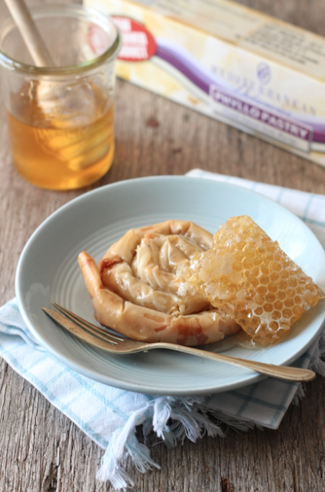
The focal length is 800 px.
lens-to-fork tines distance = 52 cm
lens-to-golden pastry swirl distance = 54 cm
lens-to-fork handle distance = 47 cm
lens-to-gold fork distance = 50 cm
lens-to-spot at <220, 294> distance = 51 cm
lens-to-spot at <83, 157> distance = 67 cm
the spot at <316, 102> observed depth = 70 cm
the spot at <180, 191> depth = 62 cm
